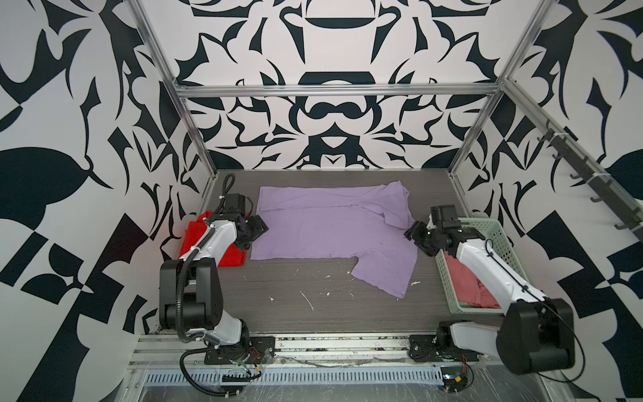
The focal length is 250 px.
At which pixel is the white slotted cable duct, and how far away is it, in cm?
(399, 373), 71.7 cm
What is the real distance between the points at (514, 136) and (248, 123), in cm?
101.9
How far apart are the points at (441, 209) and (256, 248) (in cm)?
66.7
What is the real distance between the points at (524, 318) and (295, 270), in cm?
66.7
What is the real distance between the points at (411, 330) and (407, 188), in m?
0.587
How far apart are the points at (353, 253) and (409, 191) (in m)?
0.404
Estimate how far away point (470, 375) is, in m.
0.698
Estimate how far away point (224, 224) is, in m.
0.622
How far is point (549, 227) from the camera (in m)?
0.765
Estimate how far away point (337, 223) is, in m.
1.037
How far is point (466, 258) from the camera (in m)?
0.575
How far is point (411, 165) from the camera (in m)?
1.268
